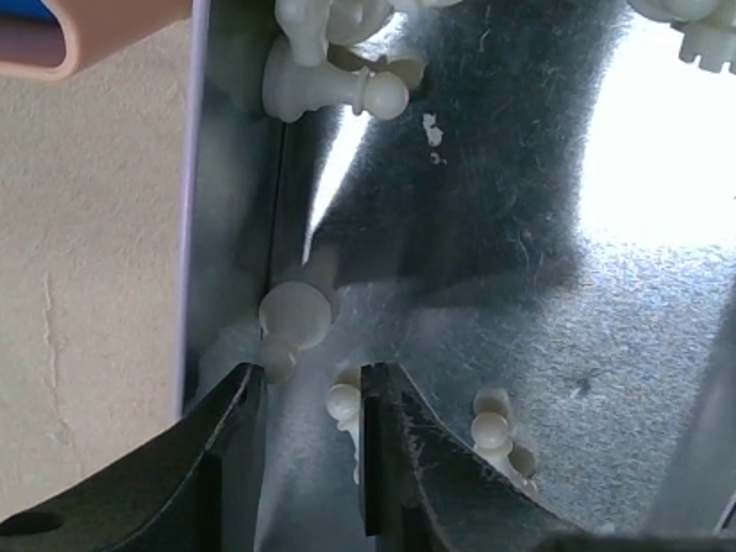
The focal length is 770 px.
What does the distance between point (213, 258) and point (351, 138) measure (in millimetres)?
41

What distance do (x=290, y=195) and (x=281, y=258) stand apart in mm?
15

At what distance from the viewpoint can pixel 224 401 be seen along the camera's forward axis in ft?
0.384

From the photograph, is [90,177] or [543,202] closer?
[543,202]

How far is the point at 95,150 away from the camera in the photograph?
0.545 ft

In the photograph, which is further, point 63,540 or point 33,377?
point 33,377

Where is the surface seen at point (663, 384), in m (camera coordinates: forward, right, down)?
(0.163, 0.062, 0.023)

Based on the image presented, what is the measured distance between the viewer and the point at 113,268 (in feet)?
0.594

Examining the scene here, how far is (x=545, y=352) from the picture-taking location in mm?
165

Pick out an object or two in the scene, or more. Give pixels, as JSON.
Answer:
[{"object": "small white pawn", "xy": [342, 395]}]

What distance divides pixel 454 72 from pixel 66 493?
0.312 ft

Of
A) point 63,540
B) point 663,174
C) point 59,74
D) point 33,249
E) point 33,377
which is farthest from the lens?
point 33,377

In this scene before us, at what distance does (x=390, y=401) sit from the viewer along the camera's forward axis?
11.8 centimetres

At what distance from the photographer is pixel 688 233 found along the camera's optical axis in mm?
145

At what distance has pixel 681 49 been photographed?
11.8 centimetres

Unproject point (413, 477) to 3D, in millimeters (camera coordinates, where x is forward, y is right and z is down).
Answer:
(88, 5, 23)

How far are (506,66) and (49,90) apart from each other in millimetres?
96

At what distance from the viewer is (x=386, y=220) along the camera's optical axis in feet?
0.514
